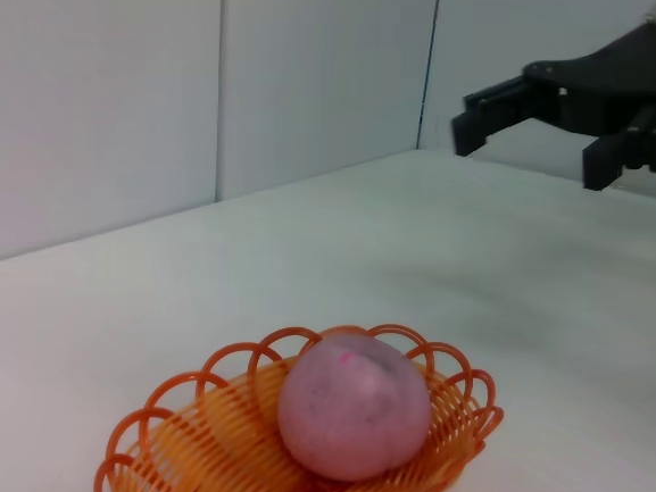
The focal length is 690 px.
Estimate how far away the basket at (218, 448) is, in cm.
29.1
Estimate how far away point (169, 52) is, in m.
0.54
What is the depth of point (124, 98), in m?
0.52
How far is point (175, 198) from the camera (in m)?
0.59
